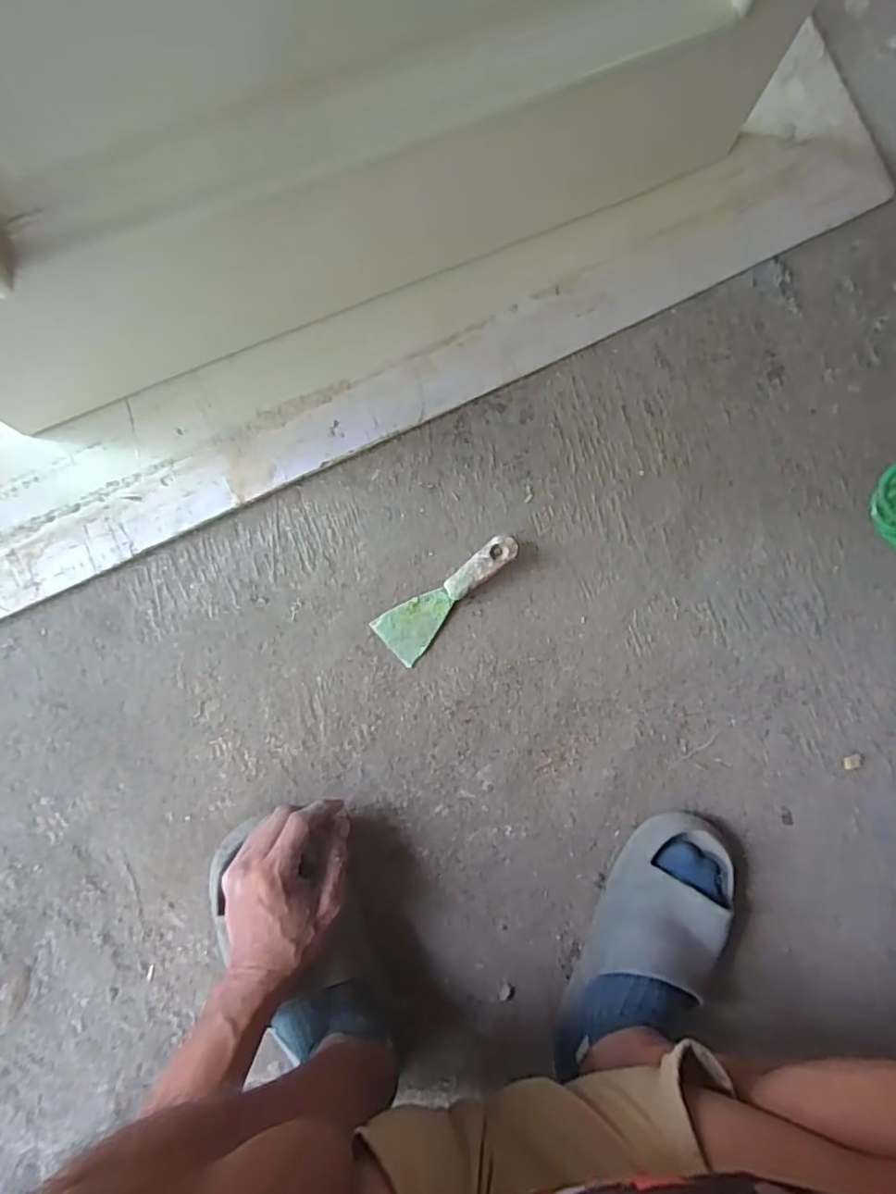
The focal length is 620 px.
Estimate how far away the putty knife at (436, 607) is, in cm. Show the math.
Edges: (387, 648), (513, 537)
Actual size across the view ~ 16.5 cm
Size in the image = sqrt((513 - 387)**2 + (648 - 537)**2) = 168 px
Depth = focal length * actual size / size in the image = 620 * 16.5 / 168 = 60.9 cm
